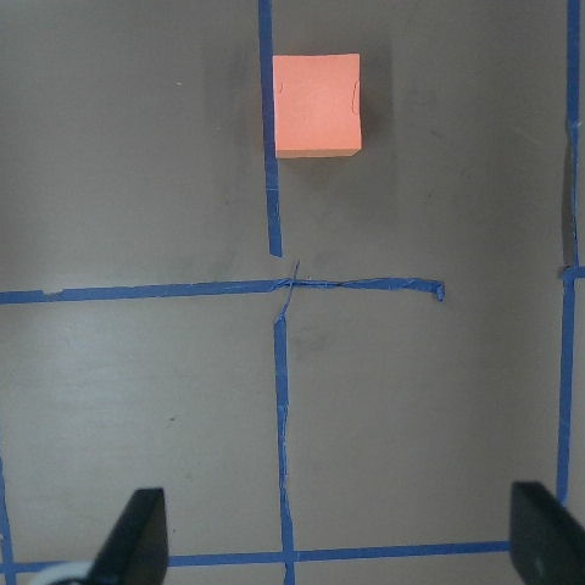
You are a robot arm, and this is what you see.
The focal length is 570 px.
Looking through the camera, the orange block is about 15.4 in away.
Seen from the wrist camera, the orange block sits off the gripper axis vertically, at 6.9 in up.
